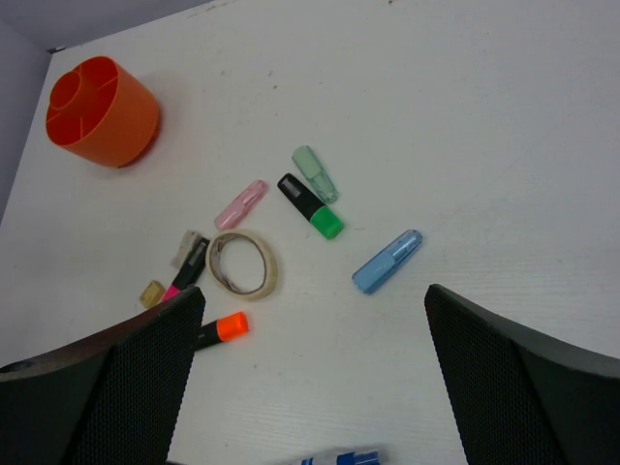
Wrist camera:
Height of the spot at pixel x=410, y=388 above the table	0.0 centimetres
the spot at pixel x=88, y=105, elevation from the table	7.7 centimetres
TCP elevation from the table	25.8 centimetres
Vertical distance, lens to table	39.4 centimetres
